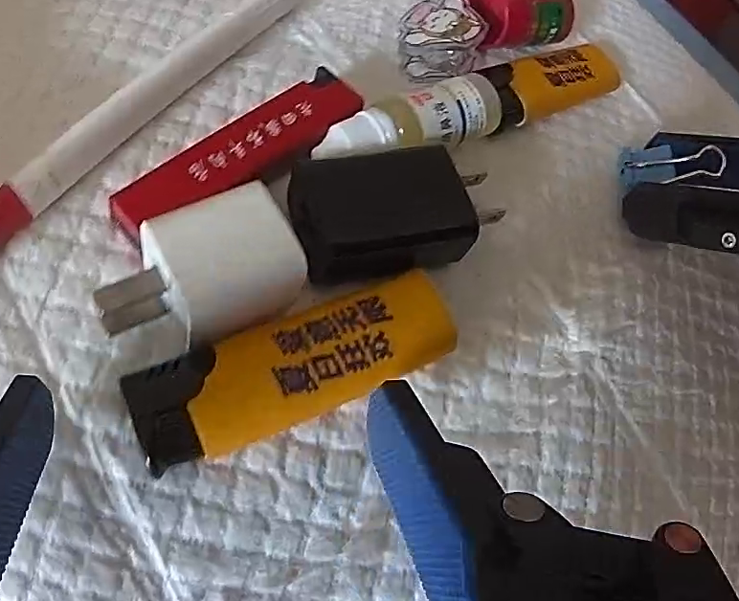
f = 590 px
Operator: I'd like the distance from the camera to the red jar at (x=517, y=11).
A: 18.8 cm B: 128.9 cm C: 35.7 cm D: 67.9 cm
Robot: A
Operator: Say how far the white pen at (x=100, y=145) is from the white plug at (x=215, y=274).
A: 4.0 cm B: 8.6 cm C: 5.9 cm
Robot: C
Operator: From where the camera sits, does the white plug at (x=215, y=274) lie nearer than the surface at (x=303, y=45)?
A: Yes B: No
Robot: A
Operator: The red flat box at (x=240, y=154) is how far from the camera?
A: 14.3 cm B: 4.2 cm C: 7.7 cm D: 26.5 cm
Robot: A
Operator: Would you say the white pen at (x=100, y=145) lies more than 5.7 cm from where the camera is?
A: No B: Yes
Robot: B
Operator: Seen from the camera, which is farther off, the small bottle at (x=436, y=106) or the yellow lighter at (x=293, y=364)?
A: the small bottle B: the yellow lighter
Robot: A
